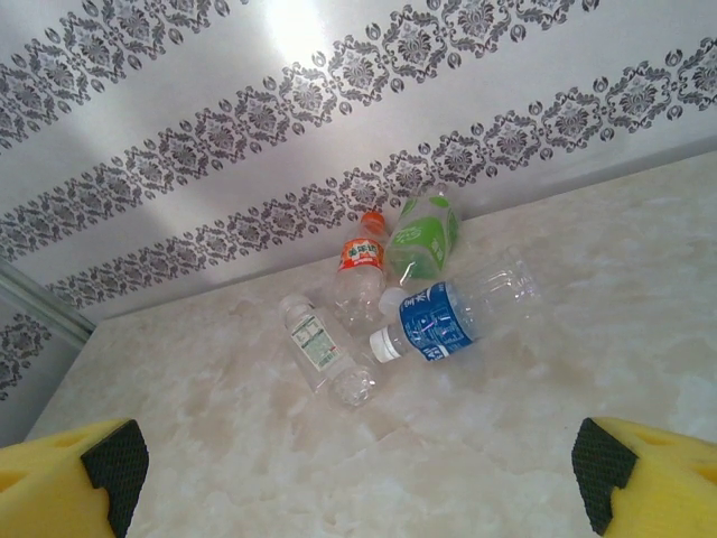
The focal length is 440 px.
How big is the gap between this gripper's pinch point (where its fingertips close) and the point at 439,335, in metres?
0.29

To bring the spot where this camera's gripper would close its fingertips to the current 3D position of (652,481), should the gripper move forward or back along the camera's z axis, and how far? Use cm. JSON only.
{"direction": "back", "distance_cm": 2.3}

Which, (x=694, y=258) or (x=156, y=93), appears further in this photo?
(x=156, y=93)

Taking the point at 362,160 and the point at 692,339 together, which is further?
the point at 362,160

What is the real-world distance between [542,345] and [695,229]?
0.17 m

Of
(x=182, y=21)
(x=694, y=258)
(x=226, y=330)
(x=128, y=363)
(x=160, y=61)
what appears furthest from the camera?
(x=128, y=363)

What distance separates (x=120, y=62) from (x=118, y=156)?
0.415 feet

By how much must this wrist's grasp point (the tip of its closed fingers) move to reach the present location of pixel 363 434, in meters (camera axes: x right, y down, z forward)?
(0.004, 0.110, 0.306)

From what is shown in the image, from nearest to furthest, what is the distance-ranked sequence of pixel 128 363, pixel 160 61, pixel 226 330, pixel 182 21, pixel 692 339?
pixel 692 339 → pixel 182 21 → pixel 160 61 → pixel 226 330 → pixel 128 363

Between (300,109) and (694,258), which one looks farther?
(300,109)

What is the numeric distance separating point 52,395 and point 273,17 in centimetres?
73.8

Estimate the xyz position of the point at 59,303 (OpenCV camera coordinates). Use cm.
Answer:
(-54.1, 5.3, 79.0)

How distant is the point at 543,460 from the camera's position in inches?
12.42

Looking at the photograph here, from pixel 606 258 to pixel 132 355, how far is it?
655 millimetres

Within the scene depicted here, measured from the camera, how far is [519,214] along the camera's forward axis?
49.1cm

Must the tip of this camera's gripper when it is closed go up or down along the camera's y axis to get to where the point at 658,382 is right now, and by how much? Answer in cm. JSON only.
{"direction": "down", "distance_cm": 4.3}

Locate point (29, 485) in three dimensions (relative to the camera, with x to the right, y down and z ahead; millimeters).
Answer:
(-49, 31, 64)

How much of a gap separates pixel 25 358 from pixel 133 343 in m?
0.22

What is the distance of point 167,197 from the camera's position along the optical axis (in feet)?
1.92

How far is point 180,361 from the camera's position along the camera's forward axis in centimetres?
60.7

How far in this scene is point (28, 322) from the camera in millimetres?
761

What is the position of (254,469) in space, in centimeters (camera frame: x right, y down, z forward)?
(-10.2, 19.1, 42.9)

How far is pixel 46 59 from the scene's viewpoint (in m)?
0.46

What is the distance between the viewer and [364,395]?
0.41 metres

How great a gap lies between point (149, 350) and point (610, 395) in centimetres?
60.9

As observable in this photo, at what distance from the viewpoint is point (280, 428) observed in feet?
1.47

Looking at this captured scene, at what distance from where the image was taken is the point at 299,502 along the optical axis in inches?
15.05
